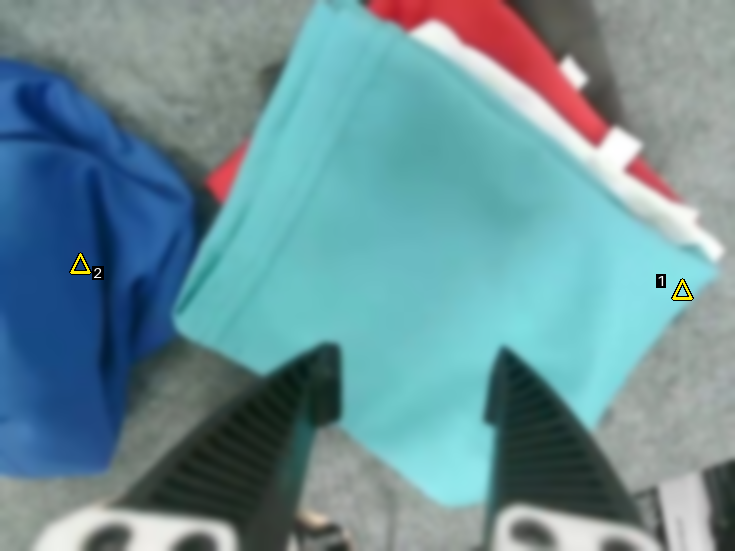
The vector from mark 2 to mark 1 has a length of 216 mm.
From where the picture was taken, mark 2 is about 196 mm away.
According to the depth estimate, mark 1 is 176 mm from the camera.
